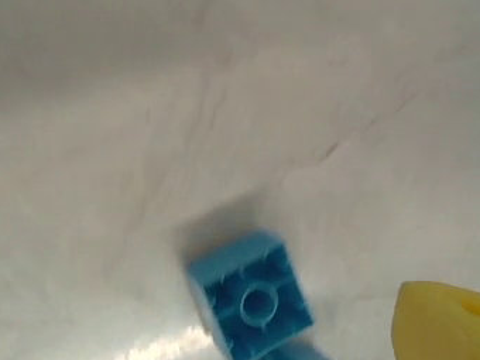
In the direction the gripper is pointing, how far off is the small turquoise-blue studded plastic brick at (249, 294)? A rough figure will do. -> Along the gripper's pointing direction, the small turquoise-blue studded plastic brick at (249, 294) lies ahead of the fingertips by 7 cm.
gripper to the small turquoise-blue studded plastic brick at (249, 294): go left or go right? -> Compared with the jaws, the small turquoise-blue studded plastic brick at (249, 294) is off to the right.
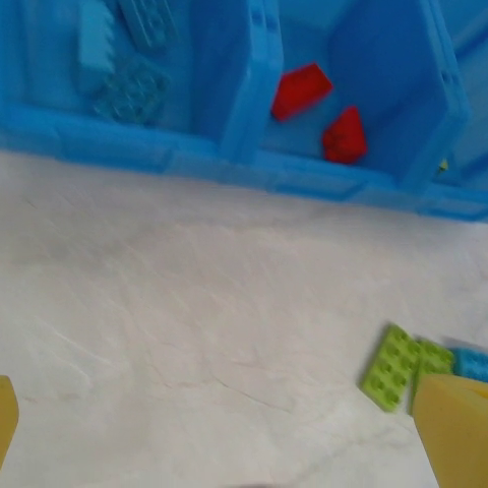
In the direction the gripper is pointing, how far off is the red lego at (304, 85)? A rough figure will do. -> Along the gripper's pointing direction, the red lego at (304, 85) lies ahead of the fingertips by 32 cm.
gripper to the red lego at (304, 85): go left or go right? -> Compared with the jaws, the red lego at (304, 85) is off to the right.
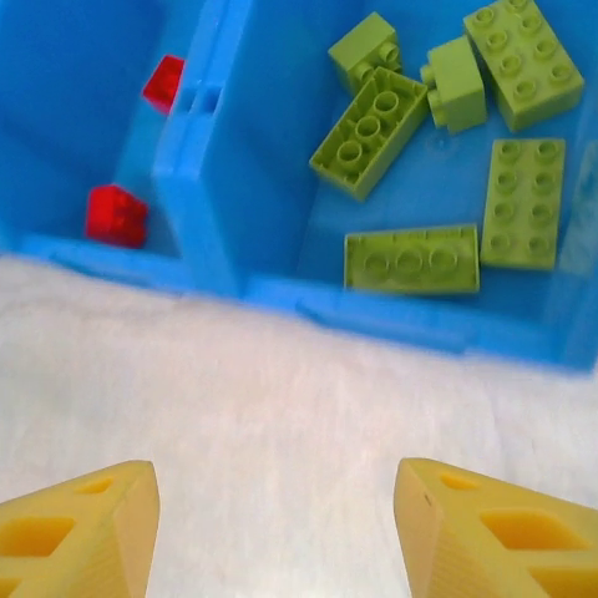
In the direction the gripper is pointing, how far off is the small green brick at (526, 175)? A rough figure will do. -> Along the gripper's pointing direction, the small green brick at (526, 175) lies ahead of the fingertips by 17 cm.
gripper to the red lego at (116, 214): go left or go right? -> Compared with the jaws, the red lego at (116, 214) is off to the left.
